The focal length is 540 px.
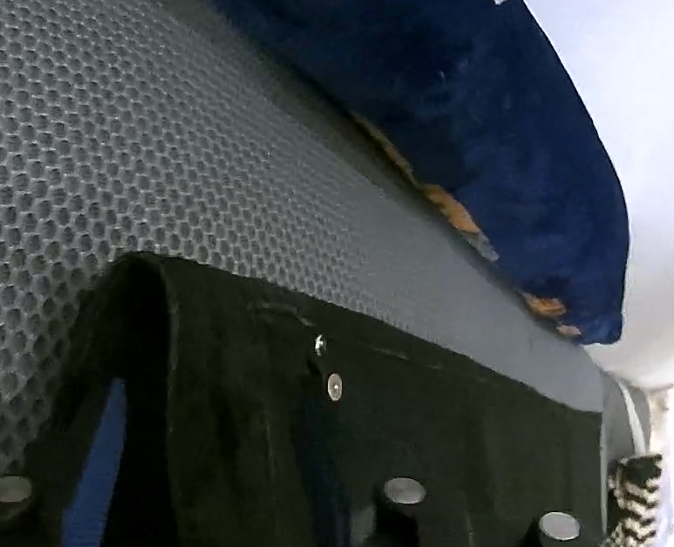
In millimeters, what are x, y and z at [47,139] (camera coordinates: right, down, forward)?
(-77, -37, 127)

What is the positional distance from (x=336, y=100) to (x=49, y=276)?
180 millimetres

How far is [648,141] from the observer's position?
421 mm

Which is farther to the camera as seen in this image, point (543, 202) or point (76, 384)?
point (543, 202)

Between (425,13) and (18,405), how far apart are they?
18.9cm

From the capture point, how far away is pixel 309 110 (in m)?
0.238

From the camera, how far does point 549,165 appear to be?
0.929ft

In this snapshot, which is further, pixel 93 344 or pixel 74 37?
pixel 74 37

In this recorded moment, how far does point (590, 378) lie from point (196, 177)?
2.314ft

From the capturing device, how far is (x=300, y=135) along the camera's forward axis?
227mm

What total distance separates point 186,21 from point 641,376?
1254mm

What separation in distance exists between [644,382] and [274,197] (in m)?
1.271

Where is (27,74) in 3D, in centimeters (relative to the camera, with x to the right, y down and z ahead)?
(-8.4, -5.6, 12.3)

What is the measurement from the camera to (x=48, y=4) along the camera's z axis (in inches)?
5.26

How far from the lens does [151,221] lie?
0.150m

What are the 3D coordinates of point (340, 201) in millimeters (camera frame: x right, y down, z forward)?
(2, -32, 240)

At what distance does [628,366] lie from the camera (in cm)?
100.1

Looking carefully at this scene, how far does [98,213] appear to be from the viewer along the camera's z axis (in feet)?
0.445

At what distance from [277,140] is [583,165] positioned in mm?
198

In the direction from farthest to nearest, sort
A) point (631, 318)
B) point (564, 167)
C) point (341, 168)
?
point (631, 318) > point (564, 167) > point (341, 168)

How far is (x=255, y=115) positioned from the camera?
203mm

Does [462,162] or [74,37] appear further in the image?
[462,162]

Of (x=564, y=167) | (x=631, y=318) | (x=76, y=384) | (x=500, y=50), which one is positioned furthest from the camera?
(x=631, y=318)
